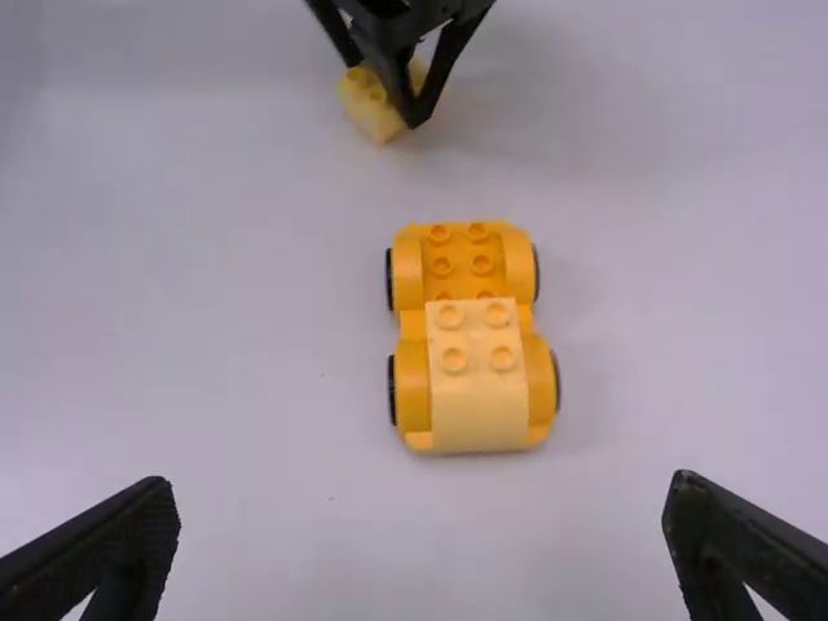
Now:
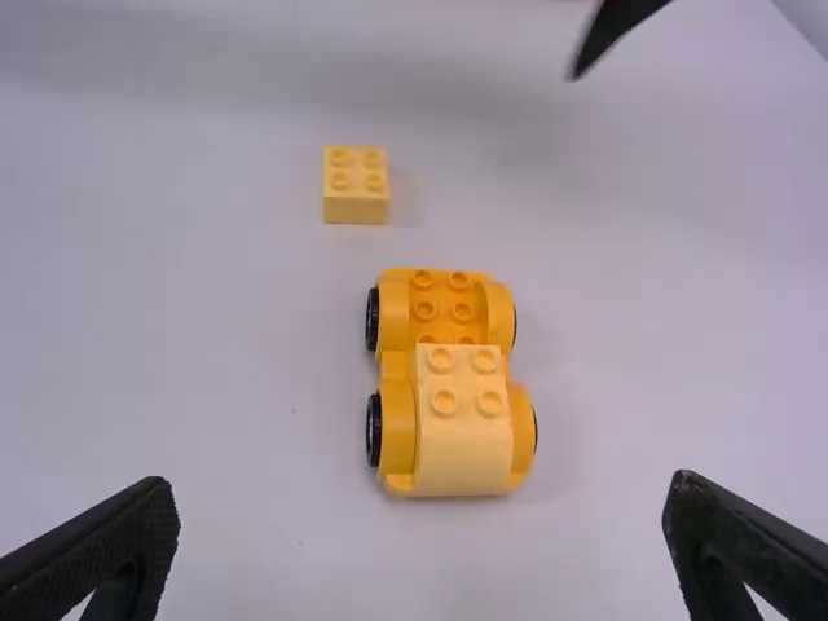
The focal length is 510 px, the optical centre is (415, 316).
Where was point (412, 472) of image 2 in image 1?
[430, 430]
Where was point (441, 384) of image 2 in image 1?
[450, 342]
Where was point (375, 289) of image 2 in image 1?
[390, 249]
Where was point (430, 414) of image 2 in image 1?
[440, 373]
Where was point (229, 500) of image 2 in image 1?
[263, 458]
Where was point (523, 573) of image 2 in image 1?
[549, 524]
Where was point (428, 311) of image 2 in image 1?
[446, 266]
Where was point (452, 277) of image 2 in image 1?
[469, 229]
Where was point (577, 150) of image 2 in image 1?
[617, 73]
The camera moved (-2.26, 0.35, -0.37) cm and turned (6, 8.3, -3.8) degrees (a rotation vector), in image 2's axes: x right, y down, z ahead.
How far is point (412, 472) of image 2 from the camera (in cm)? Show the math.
Match in image 1: (430, 430)
Lens distortion: small
With the camera's turn undone = (430, 430) rotated by (-6, -8.3, 3.8) degrees = (345, 487)
Parallax in x = 345 - 412 = -67 px
Pixels from centre = 345 - 415 = -70 px
Depth = (focal length * move right - pixels from centre * move ahead) / parallax = (510 * (-2.26) - (-70) * (-0.37)) / (-67) = (-1152.6 - 25.9) / (-67) = -1178.5 / (-67) = 17.6 cm
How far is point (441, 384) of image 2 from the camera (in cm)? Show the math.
Match in image 1: (450, 342)
Lens distortion: small
With the camera's turn undone = (450, 342) rotated by (-6, -8.3, 3.8) degrees = (372, 396)
Parallax in x = 372 - 441 = -69 px
Pixels from centre = 372 - 415 = -43 px
Depth = (focal length * move right - pixels from centre * move ahead) / parallax = (510 * (-2.26) - (-43) * (-0.37)) / (-69) = (-1152.6 - 15.91) / (-69) = -1168.51 / (-69) = 16.9 cm
